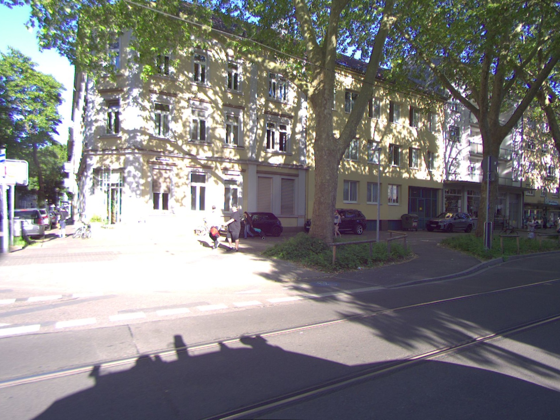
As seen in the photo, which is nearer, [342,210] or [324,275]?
[324,275]

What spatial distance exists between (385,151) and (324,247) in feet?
67.8

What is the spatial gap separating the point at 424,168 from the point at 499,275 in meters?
25.9

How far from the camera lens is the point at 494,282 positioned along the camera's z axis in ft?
26.4

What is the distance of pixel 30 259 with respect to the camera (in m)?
9.67

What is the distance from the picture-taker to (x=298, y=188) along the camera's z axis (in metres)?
25.4

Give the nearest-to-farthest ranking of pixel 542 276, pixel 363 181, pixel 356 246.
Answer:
pixel 542 276
pixel 356 246
pixel 363 181

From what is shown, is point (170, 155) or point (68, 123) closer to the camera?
point (170, 155)

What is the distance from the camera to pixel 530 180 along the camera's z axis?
1797 inches

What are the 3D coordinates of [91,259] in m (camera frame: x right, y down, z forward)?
(-5.48, 1.40, 9.83)

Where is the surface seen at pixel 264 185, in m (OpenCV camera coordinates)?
(-1.09, -1.67, 24.21)

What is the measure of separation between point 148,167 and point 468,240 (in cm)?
1694

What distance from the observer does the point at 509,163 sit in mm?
42441

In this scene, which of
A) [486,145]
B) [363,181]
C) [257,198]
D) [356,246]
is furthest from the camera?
[363,181]

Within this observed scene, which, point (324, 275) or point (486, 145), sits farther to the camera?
point (486, 145)

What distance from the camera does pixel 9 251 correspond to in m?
11.4

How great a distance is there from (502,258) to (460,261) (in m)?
3.69

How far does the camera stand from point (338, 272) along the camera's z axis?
9.50 metres

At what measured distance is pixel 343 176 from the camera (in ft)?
92.1

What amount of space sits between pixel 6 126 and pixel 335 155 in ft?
91.1

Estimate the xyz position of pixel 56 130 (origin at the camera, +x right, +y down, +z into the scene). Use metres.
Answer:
(-21.32, -7.25, 32.09)

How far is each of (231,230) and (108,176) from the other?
405 inches

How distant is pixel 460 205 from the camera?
121ft
